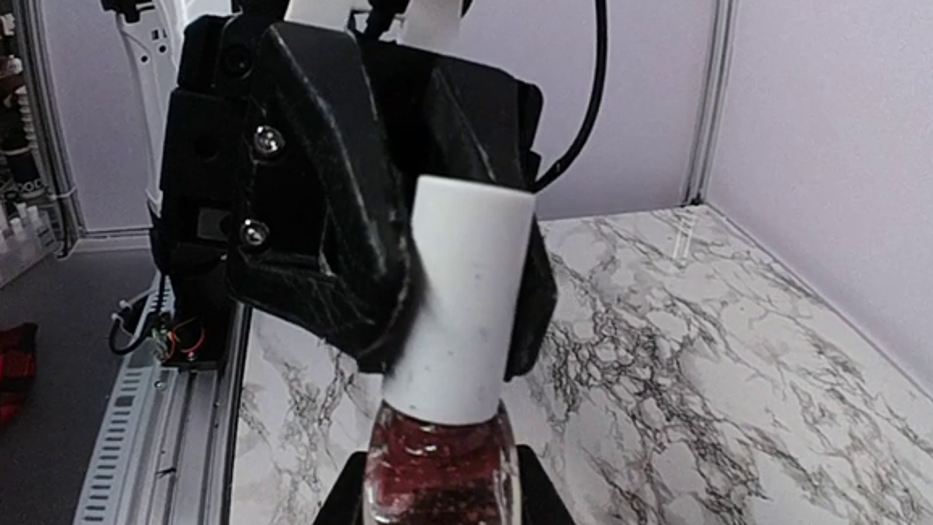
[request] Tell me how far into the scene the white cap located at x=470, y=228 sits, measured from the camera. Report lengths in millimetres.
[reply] 64 millimetres
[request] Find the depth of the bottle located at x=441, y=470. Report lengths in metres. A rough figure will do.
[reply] 0.06 metres
